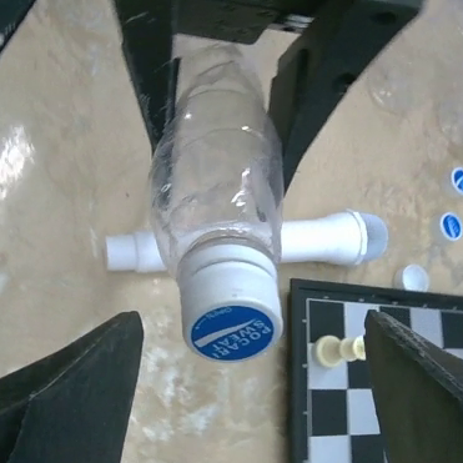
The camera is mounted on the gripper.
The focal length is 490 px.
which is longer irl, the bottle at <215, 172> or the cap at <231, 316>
The bottle
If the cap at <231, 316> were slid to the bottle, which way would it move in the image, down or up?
Up
